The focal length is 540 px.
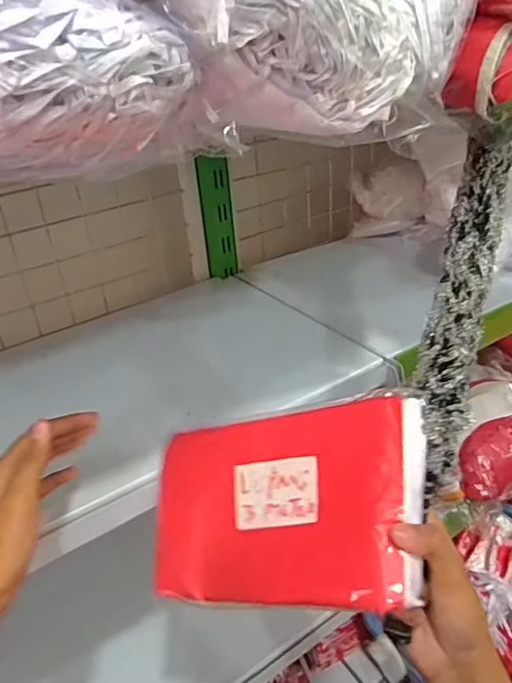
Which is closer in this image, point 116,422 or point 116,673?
point 116,422

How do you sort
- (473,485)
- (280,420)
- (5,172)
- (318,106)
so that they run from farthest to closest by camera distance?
1. (473,485)
2. (280,420)
3. (318,106)
4. (5,172)

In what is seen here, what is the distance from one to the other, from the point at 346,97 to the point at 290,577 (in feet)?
1.03

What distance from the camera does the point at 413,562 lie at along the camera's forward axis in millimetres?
339

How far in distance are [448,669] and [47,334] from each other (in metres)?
0.62

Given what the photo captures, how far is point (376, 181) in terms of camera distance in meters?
0.94

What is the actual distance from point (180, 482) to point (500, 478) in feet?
1.81

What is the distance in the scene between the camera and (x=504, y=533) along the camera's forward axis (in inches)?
36.70

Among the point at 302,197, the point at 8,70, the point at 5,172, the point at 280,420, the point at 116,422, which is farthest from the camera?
the point at 302,197

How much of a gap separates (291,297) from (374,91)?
46.0 cm

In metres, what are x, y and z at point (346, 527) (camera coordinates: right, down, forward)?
(0.061, 0.125, 0.365)

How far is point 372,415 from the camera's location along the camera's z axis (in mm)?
390

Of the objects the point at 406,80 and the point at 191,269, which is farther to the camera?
the point at 191,269

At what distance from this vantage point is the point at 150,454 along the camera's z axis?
0.51 metres

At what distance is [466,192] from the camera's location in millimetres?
456

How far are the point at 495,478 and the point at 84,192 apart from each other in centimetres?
70.4

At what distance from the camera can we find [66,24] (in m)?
0.21

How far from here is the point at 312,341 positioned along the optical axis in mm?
653

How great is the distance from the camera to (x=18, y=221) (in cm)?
68.9

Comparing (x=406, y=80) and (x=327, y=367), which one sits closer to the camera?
(x=406, y=80)

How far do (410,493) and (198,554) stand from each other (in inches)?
7.06

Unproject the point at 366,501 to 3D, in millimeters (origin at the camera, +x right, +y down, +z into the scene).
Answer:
(74, 106, 362)

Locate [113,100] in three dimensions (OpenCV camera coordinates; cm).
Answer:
(-6.3, -10.6, 23.9)
